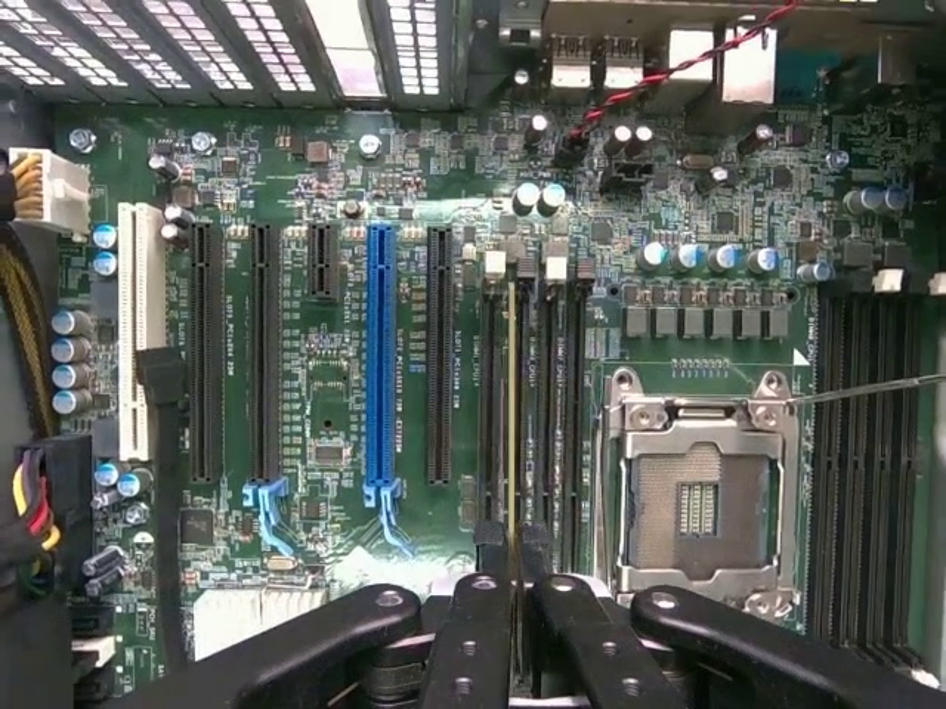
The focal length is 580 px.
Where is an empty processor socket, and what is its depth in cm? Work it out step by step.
Pixel: (701, 495)
Edge pixels: (618, 492), (797, 494)
Size in pixels = √((797 − 618)² + (494 − 492)²) = 179 px
Actual size ≈ 6.8 cm
Distance = focal length × actual size / size in pixels = 580 × 6.8 / 179 = 22.0 cm
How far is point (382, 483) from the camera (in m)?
0.201
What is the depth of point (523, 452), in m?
0.210
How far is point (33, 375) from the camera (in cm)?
19.6
